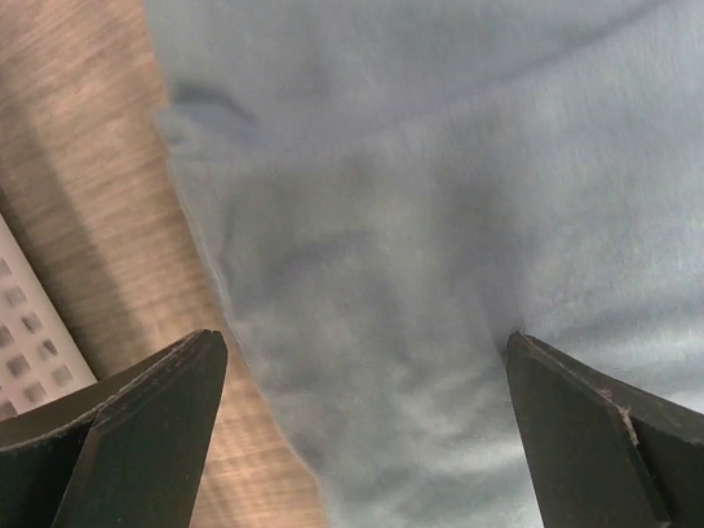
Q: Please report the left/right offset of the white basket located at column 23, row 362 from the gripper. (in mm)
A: Estimate: 116 millimeters left.
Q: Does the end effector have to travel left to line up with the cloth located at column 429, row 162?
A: No
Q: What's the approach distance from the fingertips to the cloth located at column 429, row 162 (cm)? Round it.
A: 3 centimeters in the pointing direction.
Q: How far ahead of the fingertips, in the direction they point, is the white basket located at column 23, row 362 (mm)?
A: 7 millimeters or so.
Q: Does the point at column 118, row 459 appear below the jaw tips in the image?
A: Yes.
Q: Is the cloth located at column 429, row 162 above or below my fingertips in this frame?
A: In the frame, the cloth located at column 429, row 162 is above the fingertips.
